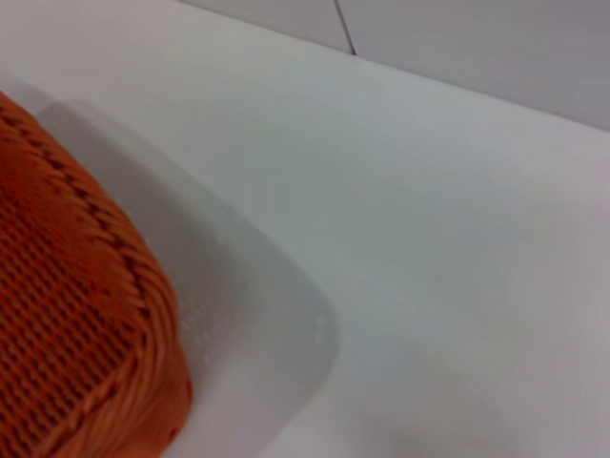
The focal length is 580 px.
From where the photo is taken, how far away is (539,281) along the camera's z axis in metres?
0.252

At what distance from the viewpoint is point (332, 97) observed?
0.339 meters

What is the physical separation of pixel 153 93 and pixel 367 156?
165 mm

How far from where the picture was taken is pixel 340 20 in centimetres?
32.9

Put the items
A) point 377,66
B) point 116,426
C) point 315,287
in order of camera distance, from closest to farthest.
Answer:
point 116,426, point 315,287, point 377,66

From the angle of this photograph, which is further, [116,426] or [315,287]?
[315,287]

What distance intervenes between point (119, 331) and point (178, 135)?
0.130 meters

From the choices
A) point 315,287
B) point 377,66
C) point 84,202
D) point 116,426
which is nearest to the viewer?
point 116,426

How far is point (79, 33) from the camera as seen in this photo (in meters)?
0.447

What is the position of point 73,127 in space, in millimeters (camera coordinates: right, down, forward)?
(-162, -70, 397)

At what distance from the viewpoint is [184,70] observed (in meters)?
0.390

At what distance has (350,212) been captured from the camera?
11.72 inches

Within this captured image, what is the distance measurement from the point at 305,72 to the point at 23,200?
0.605 feet

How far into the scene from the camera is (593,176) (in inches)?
10.54

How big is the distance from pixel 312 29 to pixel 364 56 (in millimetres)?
38

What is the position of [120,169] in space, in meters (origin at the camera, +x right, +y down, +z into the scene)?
(-0.120, -0.038, 0.364)

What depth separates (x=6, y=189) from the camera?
0.357 m

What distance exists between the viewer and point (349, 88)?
33.8cm

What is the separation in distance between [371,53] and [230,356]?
0.189 meters

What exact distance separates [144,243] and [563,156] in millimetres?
196

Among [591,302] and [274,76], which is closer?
[591,302]

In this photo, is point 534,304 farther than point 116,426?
Yes

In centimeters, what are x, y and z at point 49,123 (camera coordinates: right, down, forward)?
(-18.3, -7.5, 40.7)
